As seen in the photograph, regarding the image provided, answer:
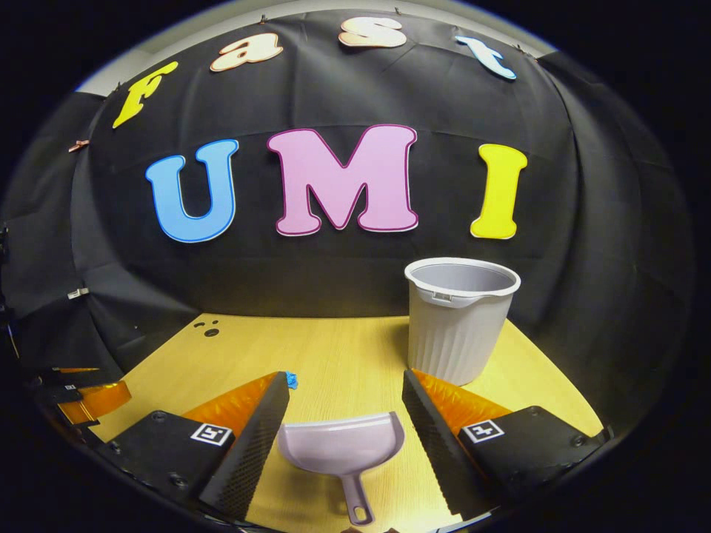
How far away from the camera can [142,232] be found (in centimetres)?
55.8

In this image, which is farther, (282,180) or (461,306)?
(282,180)

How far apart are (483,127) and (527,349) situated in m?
0.695

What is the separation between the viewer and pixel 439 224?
1.969 feet

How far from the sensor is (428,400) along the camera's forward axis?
0.100 m

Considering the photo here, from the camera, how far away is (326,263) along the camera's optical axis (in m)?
0.640

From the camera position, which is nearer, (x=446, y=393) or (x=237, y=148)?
(x=446, y=393)

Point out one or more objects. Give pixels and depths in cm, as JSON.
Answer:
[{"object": "desktop", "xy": [328, 356], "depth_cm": 53.8}, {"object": "dustpan", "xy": [344, 448], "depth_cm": 27.1}, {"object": "garbage bin", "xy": [458, 322], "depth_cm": 35.2}]

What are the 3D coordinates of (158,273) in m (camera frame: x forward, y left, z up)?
(0.622, 0.689, -0.023)

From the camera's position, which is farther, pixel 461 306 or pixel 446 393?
pixel 461 306

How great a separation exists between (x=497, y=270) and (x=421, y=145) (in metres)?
0.388

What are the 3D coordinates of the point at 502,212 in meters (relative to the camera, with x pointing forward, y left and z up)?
(0.581, -0.431, 0.182)

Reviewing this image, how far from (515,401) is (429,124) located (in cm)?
74.9

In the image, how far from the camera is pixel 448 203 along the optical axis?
579 millimetres

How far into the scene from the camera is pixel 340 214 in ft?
1.908

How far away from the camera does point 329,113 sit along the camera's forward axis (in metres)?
0.476

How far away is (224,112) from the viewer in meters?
0.439

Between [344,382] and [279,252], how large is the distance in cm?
41.2
